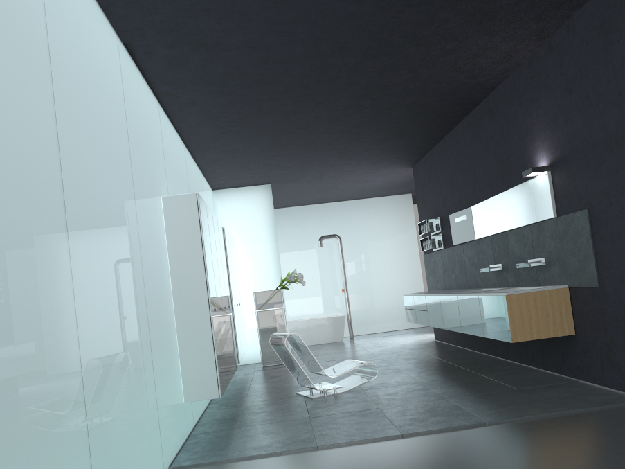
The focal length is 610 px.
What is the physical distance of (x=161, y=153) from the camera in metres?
7.04

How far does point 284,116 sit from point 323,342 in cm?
841

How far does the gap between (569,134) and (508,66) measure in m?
1.45

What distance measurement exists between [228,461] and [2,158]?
139 inches

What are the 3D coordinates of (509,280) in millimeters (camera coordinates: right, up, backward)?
(2760, -652, -8566)

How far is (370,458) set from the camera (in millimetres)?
4833

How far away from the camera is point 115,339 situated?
413cm

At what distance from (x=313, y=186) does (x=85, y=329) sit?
10989 mm

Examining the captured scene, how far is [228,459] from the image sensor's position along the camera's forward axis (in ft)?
17.4

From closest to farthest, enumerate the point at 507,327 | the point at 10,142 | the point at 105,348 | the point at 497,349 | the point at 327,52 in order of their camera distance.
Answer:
the point at 10,142 → the point at 105,348 → the point at 327,52 → the point at 507,327 → the point at 497,349

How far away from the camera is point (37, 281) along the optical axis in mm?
2894

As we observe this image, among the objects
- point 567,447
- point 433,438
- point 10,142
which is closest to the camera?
point 10,142

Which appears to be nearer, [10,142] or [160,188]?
[10,142]

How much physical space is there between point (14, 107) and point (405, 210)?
49.1ft

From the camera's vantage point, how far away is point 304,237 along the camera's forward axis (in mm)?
17076

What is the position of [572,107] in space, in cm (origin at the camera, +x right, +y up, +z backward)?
(270, 132, -640)

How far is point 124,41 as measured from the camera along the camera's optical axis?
5.58 metres

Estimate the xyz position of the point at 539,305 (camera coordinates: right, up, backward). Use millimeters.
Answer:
(2541, -798, -6814)

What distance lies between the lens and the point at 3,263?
8.41ft

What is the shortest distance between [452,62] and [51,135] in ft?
16.6

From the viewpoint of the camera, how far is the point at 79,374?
3306mm

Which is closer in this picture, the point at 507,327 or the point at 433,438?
the point at 433,438
